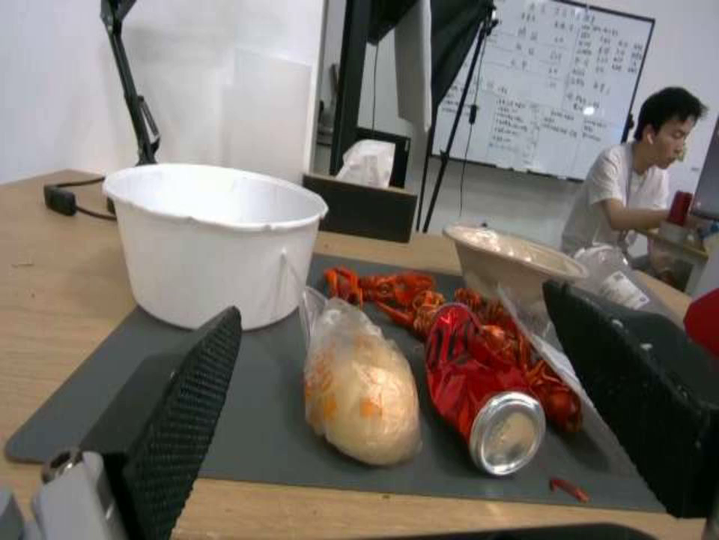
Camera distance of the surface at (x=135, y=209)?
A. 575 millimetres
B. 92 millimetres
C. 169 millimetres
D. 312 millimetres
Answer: D
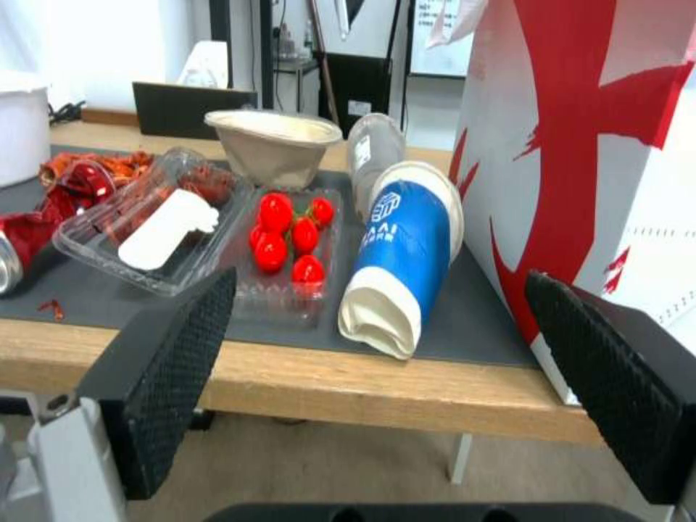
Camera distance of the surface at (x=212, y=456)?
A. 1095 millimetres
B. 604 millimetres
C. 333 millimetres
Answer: A
